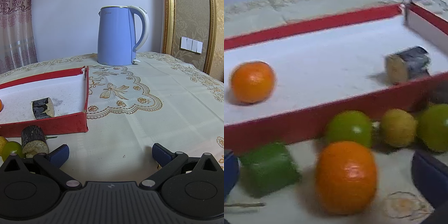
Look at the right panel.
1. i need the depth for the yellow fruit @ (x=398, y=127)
It's 22 cm away.
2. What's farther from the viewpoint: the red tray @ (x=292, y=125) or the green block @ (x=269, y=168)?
My answer is the red tray.
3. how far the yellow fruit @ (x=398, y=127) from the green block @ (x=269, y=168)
Around 9 cm.
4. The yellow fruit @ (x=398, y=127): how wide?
I'd put it at 3 cm.
